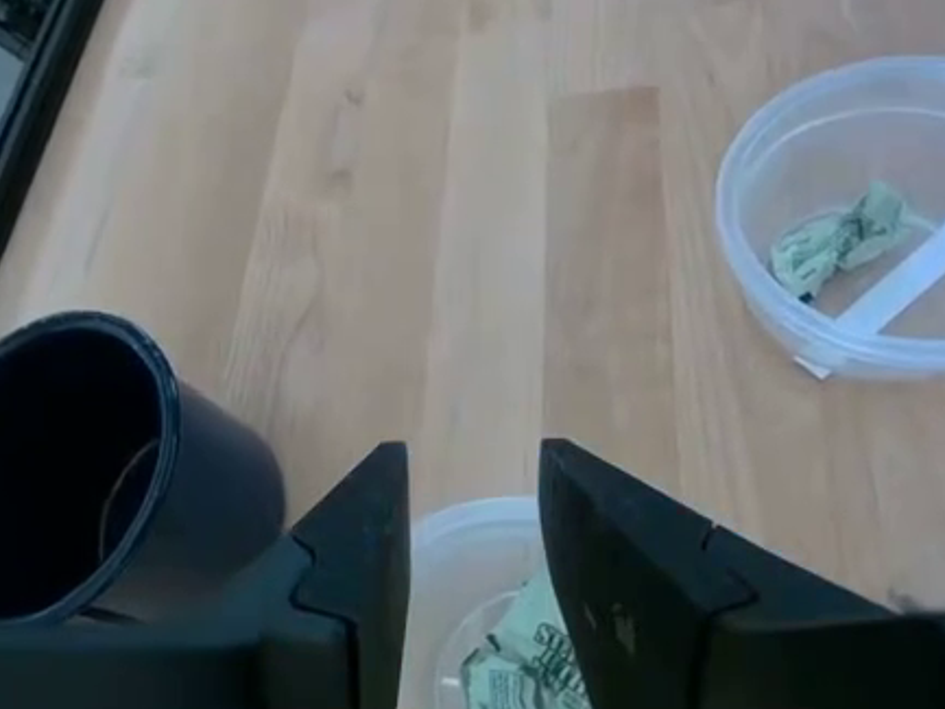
Operator: Starting at the black mug at [57, 474] in the picture, which direction, right or left, leads horizontally to the crumpled green-and-white packet at [852, 232]?
Robot: right
Operator: If the camera photo were rotated 180 degrees, which side of the black mug at [57, 474] would the crumpled green-and-white packet at [852, 232] appear on: left or right?
Robot: left
